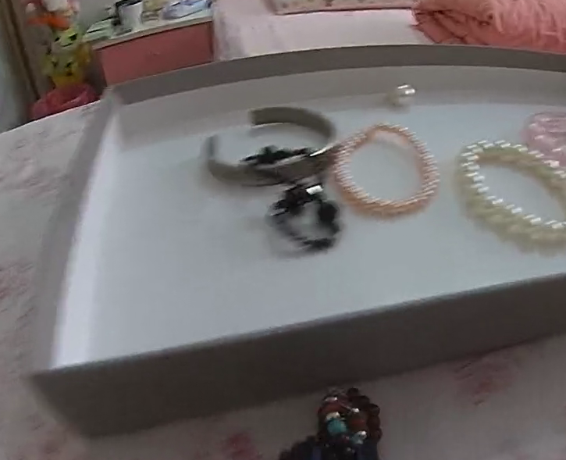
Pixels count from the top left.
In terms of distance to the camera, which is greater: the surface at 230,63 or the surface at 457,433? the surface at 230,63
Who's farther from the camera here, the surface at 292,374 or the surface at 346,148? the surface at 346,148
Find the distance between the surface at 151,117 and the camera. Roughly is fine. ~11 inches
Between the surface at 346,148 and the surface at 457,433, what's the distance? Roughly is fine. ~6 inches
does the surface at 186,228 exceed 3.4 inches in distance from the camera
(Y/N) Y
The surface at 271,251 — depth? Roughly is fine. ~7 inches
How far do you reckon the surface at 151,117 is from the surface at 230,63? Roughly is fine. ~2 inches
